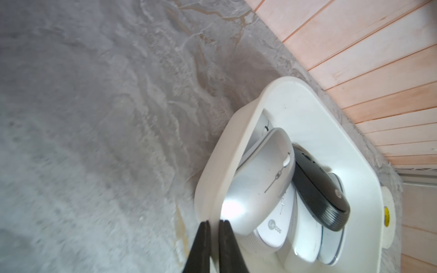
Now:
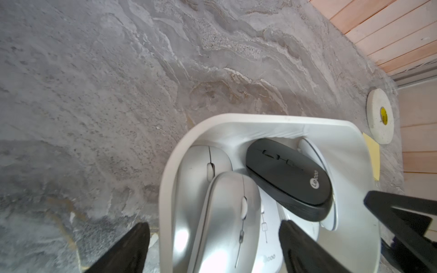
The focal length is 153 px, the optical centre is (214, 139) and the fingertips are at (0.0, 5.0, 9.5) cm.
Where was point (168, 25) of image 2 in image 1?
[182, 108]
